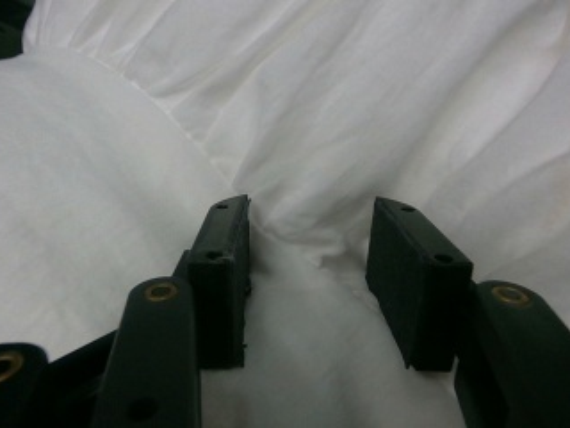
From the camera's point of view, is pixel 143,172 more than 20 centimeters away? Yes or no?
No.
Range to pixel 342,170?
About 12.8 centimeters.
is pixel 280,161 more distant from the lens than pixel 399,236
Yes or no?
Yes.
